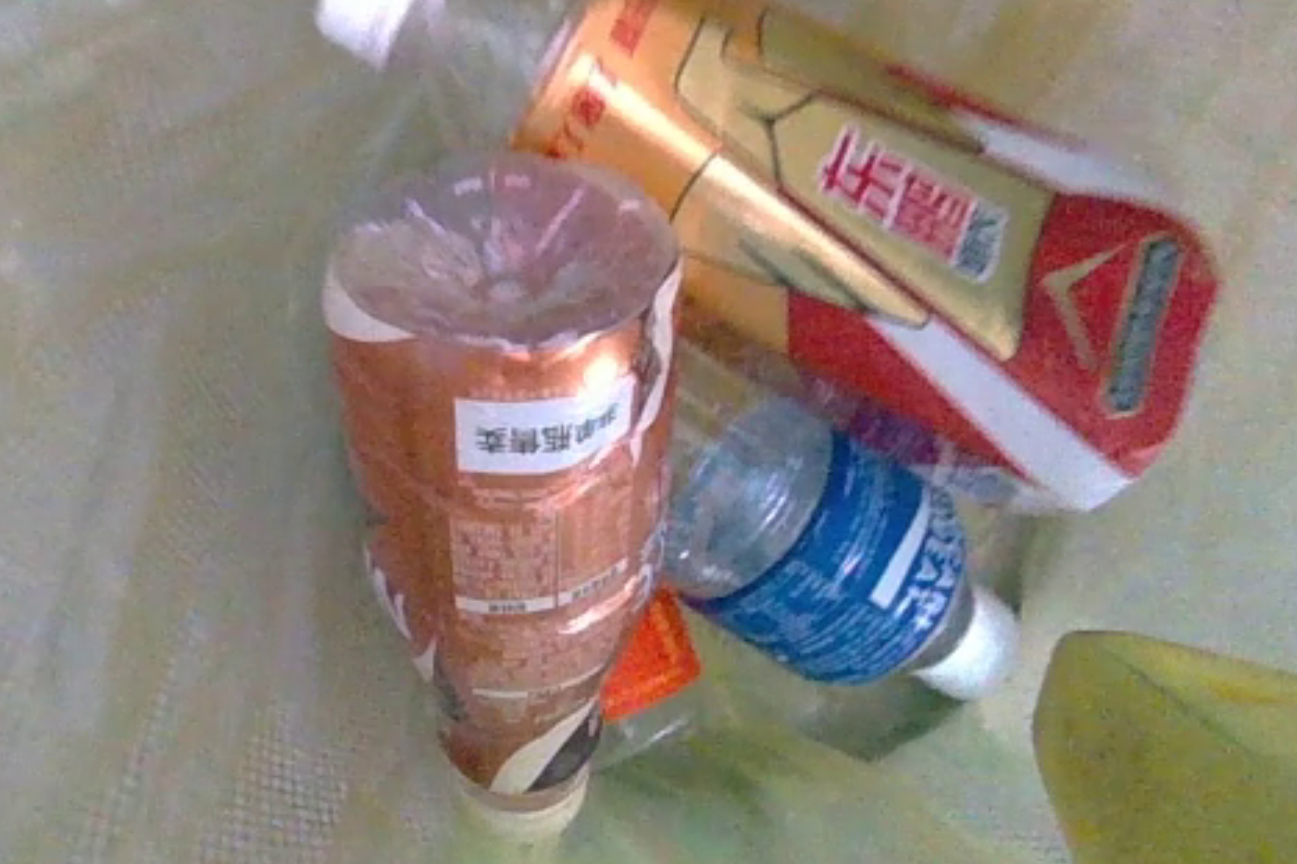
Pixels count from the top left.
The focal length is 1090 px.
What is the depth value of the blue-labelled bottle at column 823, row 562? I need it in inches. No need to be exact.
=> That's 10 in.
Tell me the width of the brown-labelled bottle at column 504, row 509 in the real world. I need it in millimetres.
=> Best guess: 53 mm.
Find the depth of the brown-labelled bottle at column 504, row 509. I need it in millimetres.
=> The depth is 166 mm.
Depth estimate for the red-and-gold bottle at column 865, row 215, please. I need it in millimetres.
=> Estimated at 196 mm.
